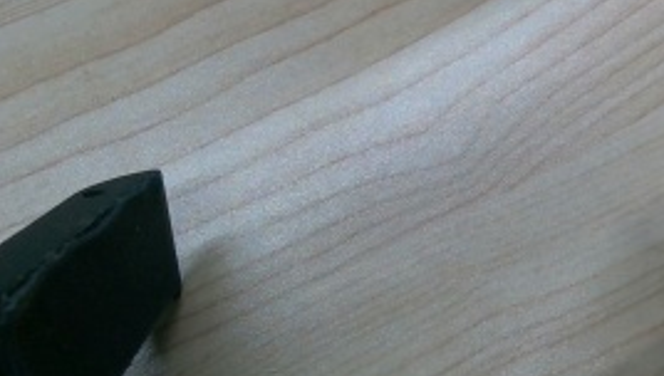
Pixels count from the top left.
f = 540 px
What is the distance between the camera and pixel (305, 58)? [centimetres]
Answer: 12.1 cm.
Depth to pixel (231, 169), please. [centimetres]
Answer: 11.2 cm.
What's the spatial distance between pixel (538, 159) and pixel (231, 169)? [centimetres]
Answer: 6.3 cm.
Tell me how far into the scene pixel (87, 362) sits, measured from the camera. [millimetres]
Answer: 70 mm.
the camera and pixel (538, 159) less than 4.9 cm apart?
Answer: Nope.
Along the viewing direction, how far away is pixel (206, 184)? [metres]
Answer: 0.111 m.
